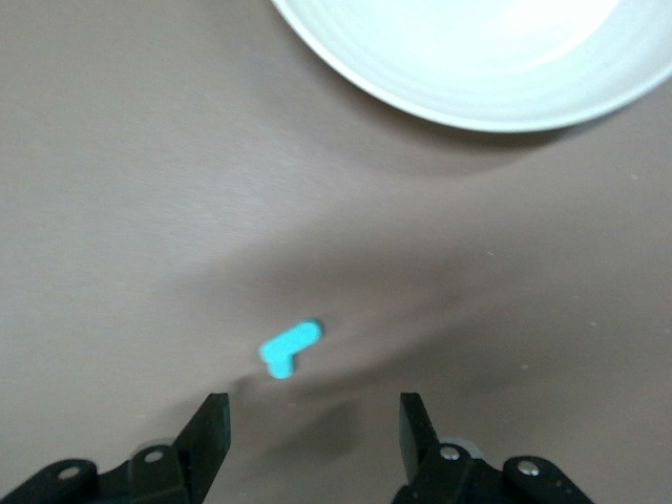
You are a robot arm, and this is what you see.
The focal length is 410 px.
<question>Can you estimate how far the surface at (83, 57) is from the surface at (422, 236) in meters? Leave out the unit.</question>
<answer>0.157</answer>
<question>Estimate depth: the surface at (83, 57). Use meters. Leave out the unit.</question>
<answer>0.163</answer>
<question>Tell me the distance from the viewpoint to the surface at (591, 17). Use meters. Leave out the unit.</question>
<answer>0.167</answer>
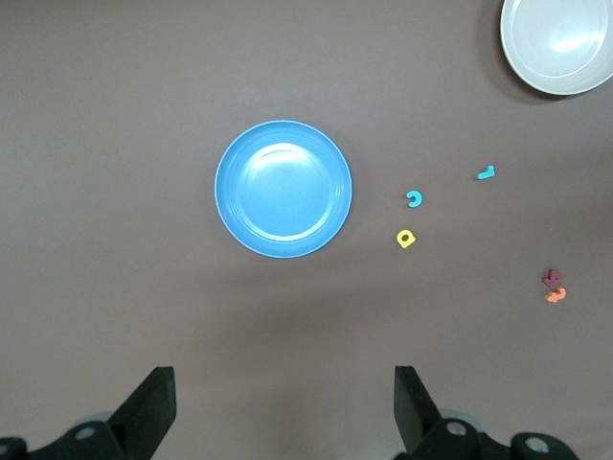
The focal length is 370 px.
<question>Can you estimate how far the surface at (351, 192) is from the surface at (548, 94) in meters? Leave out the unit.</question>
<answer>0.332</answer>
<question>Estimate depth: the surface at (126, 243). Use meters. Leave out the unit.</question>
<answer>0.561</answer>
<question>Tell me the distance from the viewpoint to the surface at (548, 94). Use meters. Leave out the unit.</question>
<answer>0.549</answer>
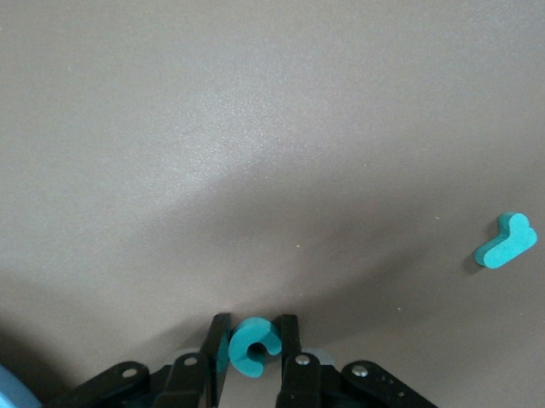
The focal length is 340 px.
<question>Can you estimate how far the surface at (523, 393) is from the surface at (108, 11) in meters? Leave out the unit.</question>
<answer>0.259</answer>
<question>Estimate depth: the surface at (376, 277). Use meters. Leave out the unit.</question>
<answer>0.154</answer>
<question>Tell me the distance from the viewpoint to the surface at (384, 20). Use meters. Leave out the unit.</question>
<answer>0.145</answer>
